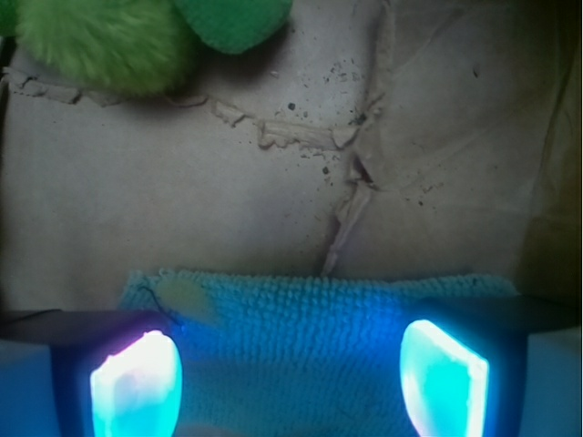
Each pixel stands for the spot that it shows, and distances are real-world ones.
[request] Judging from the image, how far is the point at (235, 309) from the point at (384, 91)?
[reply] 0.073 m
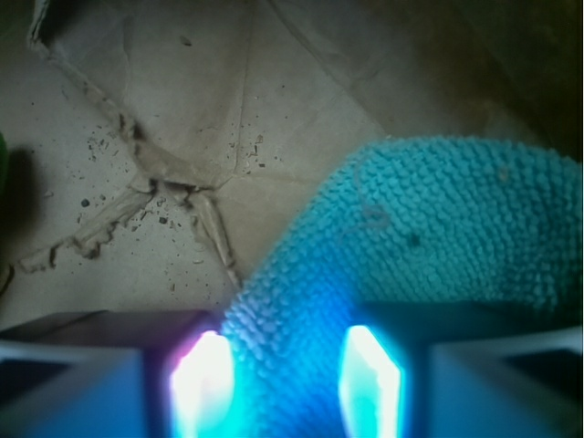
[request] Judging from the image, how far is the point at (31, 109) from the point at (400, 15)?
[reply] 0.104 m
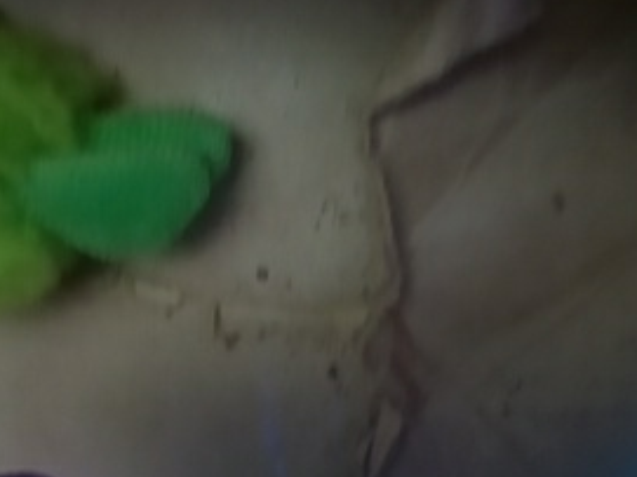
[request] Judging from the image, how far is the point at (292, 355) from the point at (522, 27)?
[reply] 0.061 m
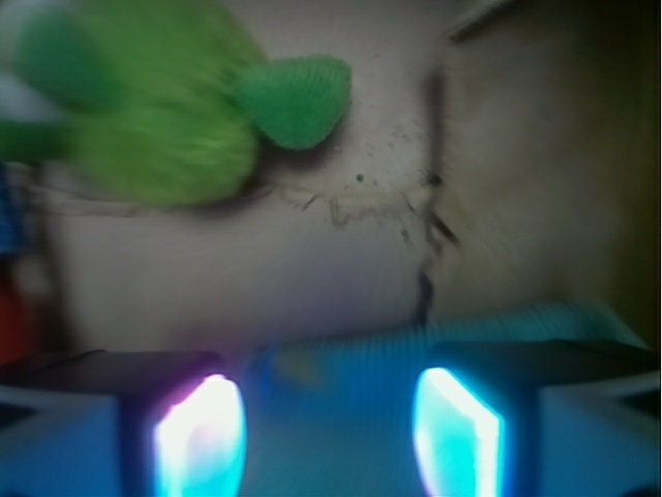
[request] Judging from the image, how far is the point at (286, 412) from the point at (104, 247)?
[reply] 0.072 m
